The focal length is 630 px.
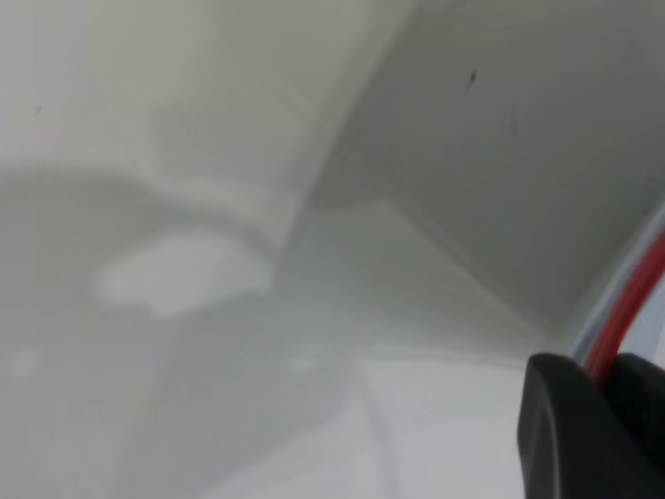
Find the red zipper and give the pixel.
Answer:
(628, 307)

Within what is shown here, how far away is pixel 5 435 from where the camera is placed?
0.20 metres

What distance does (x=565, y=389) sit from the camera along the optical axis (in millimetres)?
111

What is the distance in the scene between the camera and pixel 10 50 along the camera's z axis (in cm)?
18.8

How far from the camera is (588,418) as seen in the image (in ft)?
0.33

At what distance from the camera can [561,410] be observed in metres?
0.11

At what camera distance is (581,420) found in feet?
0.33
